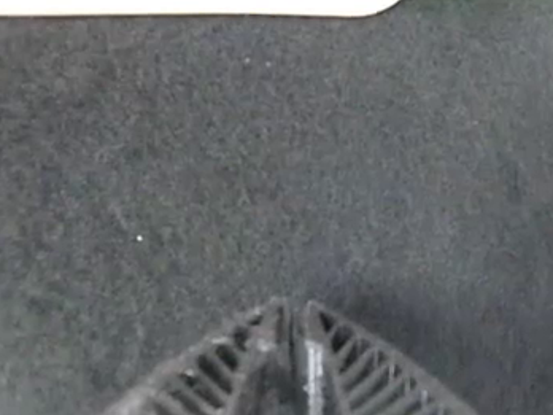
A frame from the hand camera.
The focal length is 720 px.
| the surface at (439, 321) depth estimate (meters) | 0.151 |
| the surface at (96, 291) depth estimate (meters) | 0.142 |
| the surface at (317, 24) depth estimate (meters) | 0.157 |
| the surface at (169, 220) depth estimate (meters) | 0.146 |
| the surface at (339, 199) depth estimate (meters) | 0.152 |
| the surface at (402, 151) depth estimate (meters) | 0.155 |
